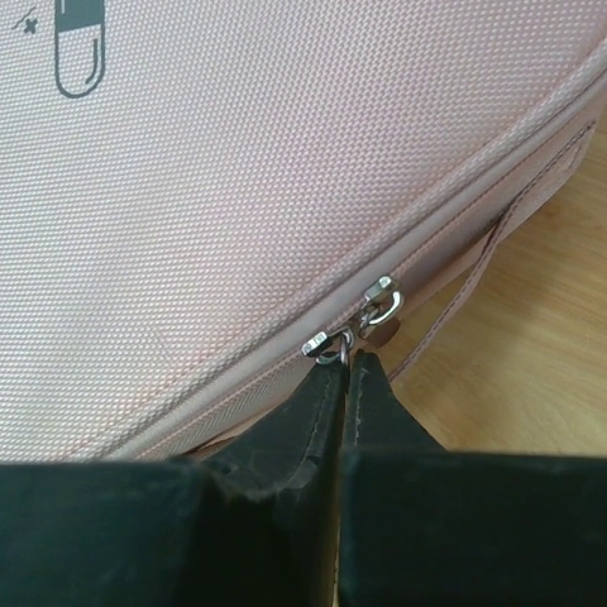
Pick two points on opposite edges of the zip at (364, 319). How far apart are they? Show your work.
True size ≈ 2.6 cm
Opposite edges: (317, 361), (400, 289)
Size in the image = √((400 − 317)² + (361 − 289)²) = 110 px
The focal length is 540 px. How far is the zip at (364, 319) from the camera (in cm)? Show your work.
Distance = focal length × true size / size in the image = 540 × 2.6 / 110 = 12.8 cm
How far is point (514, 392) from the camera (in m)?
0.20
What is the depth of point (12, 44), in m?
0.15
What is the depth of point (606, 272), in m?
0.20
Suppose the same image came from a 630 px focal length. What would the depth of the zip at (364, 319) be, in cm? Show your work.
Distance = focal length × true size / size in the image = 630 × 2.6 / 110 = 14.9 cm
